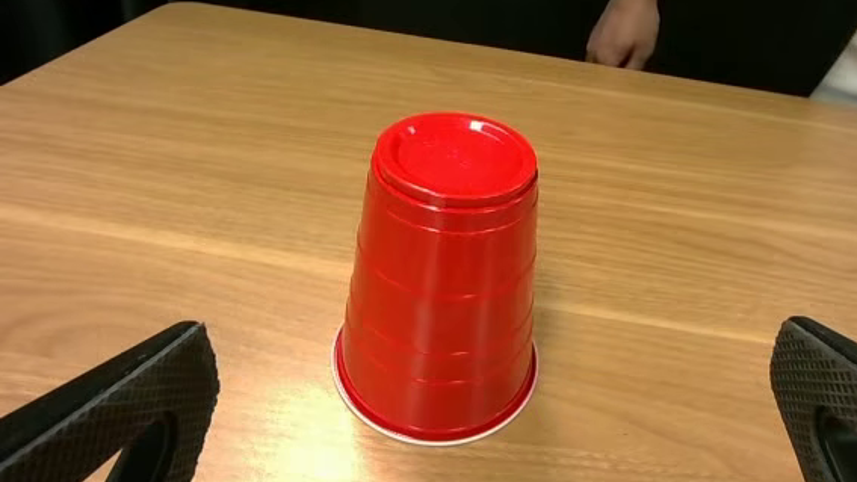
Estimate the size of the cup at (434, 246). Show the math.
Actual size ≈ 13.7 cm
Edges: (433, 445), (436, 114)
Size in the image = √((436 - 433)² + (445 - 114)²) = 331 px
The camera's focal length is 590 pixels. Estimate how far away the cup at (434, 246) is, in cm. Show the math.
Depth = focal length × actual size / size in the image = 590 × 13.7 / 331 = 24.4 cm
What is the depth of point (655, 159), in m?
0.46
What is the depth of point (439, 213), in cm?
20.0
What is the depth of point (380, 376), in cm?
23.5
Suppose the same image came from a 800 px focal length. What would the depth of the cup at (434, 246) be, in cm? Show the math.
Depth = focal length × actual size / size in the image = 800 × 13.7 / 331 = 33.1 cm
